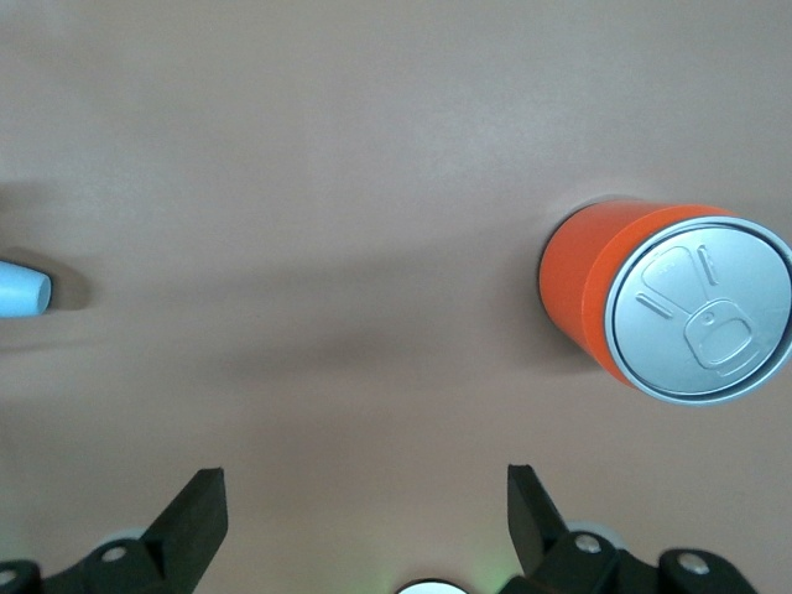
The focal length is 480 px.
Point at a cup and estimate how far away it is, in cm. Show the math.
Position in the image: (21, 288)
Edges: (26, 266), (26, 316)
Size in the image = 316 - 266 = 50 px
Physical size ~ 6.2 cm
Depth = focal length * physical size / size in the image = 480 * 6.2 / 50 = 59.5 cm
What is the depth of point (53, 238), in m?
0.62
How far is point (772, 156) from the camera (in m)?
0.56
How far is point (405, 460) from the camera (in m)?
0.67
